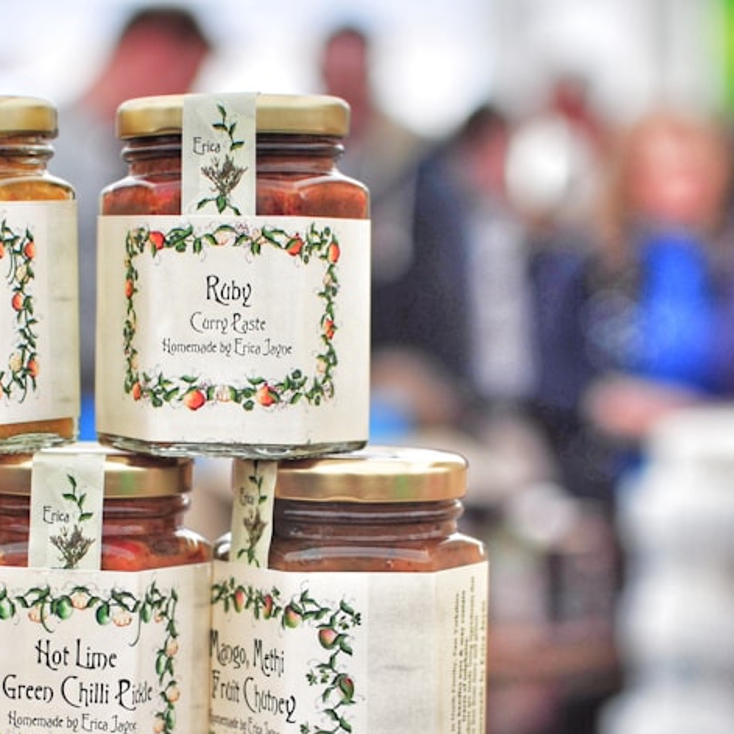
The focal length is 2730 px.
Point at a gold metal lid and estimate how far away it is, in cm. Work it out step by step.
Pixel: (371, 477)
Edge pixels: (234, 480), (468, 474)
Apparent span = sqrt((468 - 234)^2 + (480 - 474)^2) = 234 px
Physical span ≈ 5.5 cm
Distance = focal length * physical span / apparent span = 2730 * 5.5 / 234 = 64.2 cm
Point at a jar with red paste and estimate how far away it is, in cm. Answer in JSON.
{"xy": [75, 631], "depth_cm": 64.6}
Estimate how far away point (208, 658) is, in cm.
66.9
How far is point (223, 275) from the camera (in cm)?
65.2
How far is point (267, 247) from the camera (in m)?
0.65
